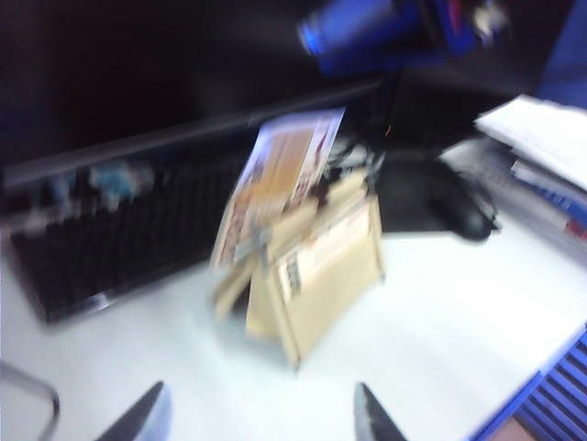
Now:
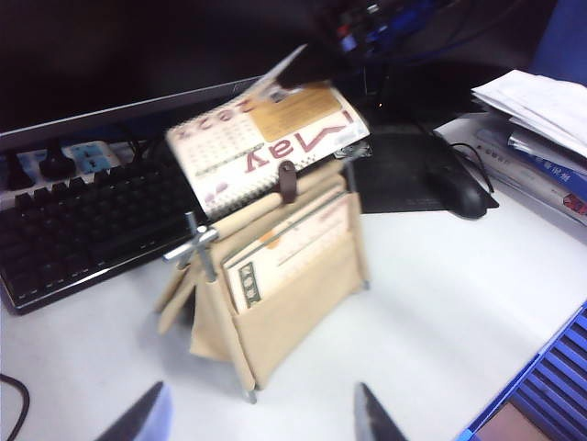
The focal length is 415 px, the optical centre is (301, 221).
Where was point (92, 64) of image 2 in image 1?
[123, 107]
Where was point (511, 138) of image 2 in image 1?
[513, 167]
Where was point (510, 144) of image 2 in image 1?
[511, 173]
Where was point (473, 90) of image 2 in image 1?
[475, 121]
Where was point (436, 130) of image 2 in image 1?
[441, 157]
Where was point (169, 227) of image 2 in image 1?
[188, 252]
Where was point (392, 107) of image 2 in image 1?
[400, 131]
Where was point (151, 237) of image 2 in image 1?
[172, 261]
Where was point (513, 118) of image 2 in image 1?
[513, 149]
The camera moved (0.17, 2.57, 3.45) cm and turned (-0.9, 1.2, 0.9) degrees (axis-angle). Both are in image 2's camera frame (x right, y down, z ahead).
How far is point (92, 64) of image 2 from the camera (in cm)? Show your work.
Same point in image 1: (123, 107)
Lens distortion: small
Without the rotation = (123, 107) rotated by (0.9, -1.2, -0.9) degrees = (110, 102)
Shift in y = 102 − 64 = 38 px
Pixels from centre = 102 − 221 = -119 px
Depth = (focal length × move down − pixels from centre × move ahead) / shift = (415 × 2.57 − (-119) × 3.45) / 38 = (1066.55 − (-410.55)) / 38 = 1477.1 / 38 = 38.9 cm
